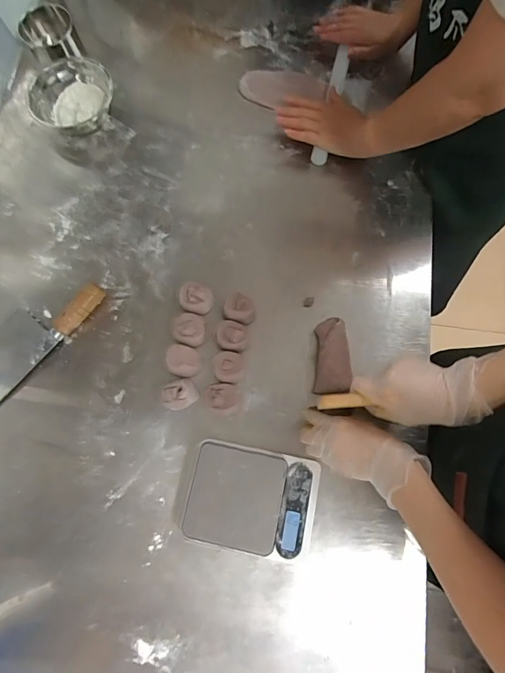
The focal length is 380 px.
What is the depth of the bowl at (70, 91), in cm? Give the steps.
Opposite edges: (27, 96), (112, 96)
Actual size ≈ 14.7 cm
Size in the image = 112 - 27 = 85 px
Depth = focal length * actual size / size in the image = 380 * 14.7 / 85 = 65.7 cm
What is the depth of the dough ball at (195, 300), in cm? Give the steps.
Opposite edges: (178, 298), (213, 298)
Actual size ≈ 5.5 cm
Size in the image = 213 - 178 = 35 px
Depth = focal length * actual size / size in the image = 380 * 5.5 / 35 = 59.7 cm
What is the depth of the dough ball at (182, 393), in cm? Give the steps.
Opposite edges: (161, 395), (198, 395)
Actual size ≈ 5.4 cm
Size in the image = 198 - 161 = 37 px
Depth = focal length * actual size / size in the image = 380 * 5.4 / 37 = 55.5 cm
